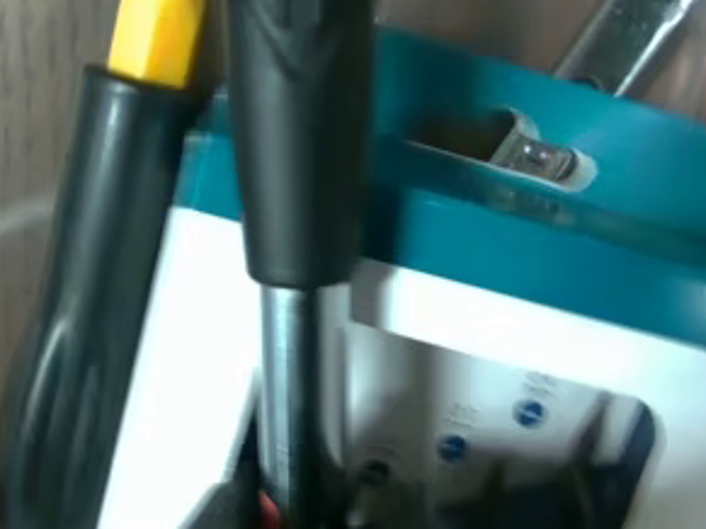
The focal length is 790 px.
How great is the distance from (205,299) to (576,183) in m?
0.047

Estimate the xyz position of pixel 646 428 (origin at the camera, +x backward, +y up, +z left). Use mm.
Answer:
(-94, -19, -34)

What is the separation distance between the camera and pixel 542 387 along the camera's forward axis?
0.309 ft

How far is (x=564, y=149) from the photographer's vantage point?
9.7 cm

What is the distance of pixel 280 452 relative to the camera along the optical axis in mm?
81

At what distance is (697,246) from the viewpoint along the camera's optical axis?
0.318 ft

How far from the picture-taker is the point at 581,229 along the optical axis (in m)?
0.086

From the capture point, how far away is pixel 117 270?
96 mm

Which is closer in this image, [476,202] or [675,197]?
[476,202]

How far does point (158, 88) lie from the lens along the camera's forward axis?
9.2 centimetres

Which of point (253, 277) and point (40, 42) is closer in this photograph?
point (253, 277)

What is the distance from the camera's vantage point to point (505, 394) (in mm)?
95

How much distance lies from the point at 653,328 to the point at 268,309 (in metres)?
0.042

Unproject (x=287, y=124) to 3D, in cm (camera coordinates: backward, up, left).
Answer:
(-6.9, 1.2, 0.6)

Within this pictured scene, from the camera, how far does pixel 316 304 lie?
0.076 m

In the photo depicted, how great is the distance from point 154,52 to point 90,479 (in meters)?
0.056

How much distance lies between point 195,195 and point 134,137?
1.6 cm

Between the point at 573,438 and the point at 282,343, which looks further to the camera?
the point at 573,438

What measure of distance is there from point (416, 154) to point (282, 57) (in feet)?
0.090

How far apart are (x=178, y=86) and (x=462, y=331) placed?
4.4 centimetres

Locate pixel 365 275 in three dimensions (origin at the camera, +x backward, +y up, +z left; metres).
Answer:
(-0.083, -0.001, -0.001)
